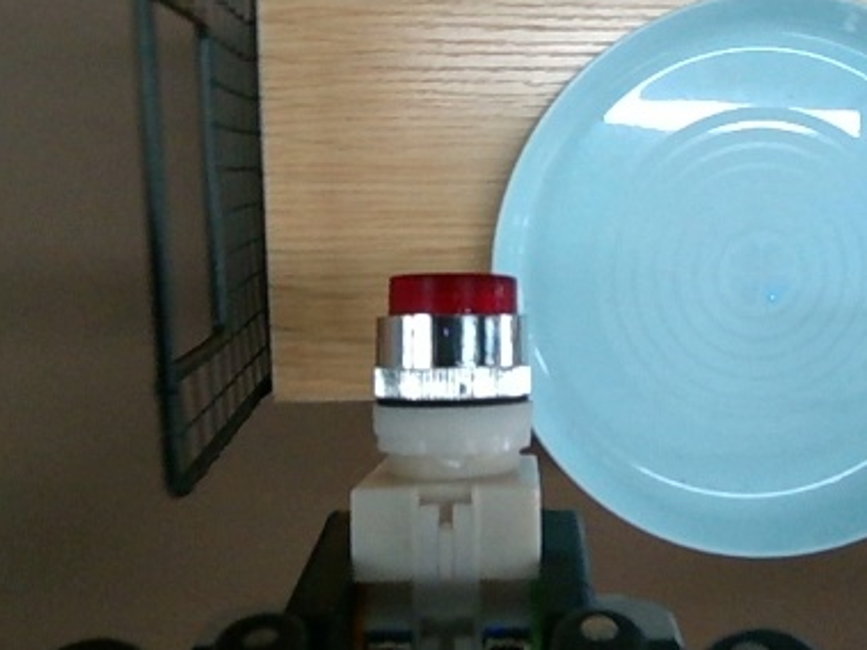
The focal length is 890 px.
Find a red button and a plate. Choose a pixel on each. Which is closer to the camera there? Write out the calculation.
Red button: pixel (444, 296), depth ≈ 14.3 cm
Plate: pixel (774, 246), depth ≈ 30.3 cm
Comparison: 14.3 < 30.3
Closer to the camera: red button
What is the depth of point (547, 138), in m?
0.282
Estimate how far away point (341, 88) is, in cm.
29.1
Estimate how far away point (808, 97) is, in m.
0.297
